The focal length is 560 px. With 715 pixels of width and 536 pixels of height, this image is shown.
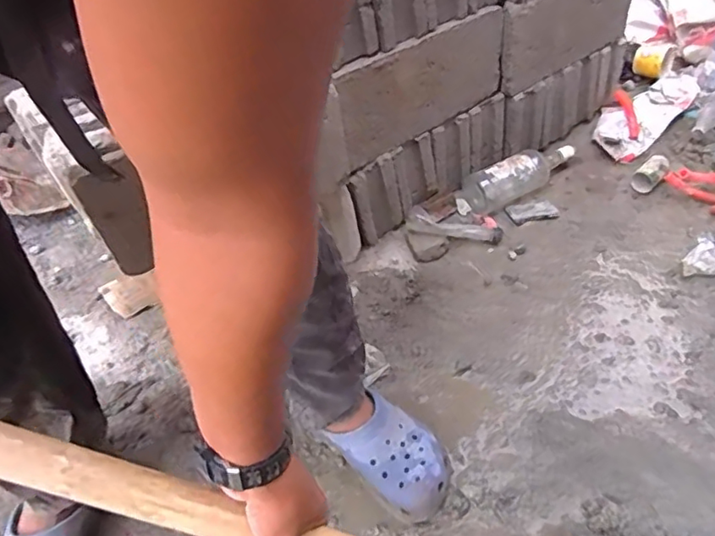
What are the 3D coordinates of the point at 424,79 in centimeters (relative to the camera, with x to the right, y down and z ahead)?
(12.5, -34.9, 100.6)

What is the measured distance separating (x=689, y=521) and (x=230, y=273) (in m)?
0.71

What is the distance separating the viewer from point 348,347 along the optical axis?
2.379 ft

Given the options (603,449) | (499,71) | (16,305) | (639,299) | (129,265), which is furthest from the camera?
(499,71)

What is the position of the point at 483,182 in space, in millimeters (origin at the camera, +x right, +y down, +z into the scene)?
(266, -180, 1139)

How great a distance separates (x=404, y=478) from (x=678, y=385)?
1.495 ft

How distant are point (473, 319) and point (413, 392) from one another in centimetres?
19.0

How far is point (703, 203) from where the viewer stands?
110.8cm

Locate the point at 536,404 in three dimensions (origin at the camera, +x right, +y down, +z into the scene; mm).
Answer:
(287, 217, 872)

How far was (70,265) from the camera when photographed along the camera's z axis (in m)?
1.26

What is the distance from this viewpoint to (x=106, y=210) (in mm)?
821

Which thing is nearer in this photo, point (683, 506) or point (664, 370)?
point (683, 506)

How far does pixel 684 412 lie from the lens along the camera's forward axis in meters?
0.81

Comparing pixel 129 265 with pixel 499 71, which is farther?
pixel 499 71

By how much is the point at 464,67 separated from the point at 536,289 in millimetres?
451

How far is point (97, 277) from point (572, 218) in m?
1.01

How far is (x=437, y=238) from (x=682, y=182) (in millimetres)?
563

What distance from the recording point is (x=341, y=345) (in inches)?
27.67

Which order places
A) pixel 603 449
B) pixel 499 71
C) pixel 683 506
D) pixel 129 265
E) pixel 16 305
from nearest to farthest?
1. pixel 16 305
2. pixel 683 506
3. pixel 603 449
4. pixel 129 265
5. pixel 499 71

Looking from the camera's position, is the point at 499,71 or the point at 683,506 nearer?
the point at 683,506

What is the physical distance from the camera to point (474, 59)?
3.433 feet

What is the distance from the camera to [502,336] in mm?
989

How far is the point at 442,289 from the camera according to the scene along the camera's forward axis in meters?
1.08
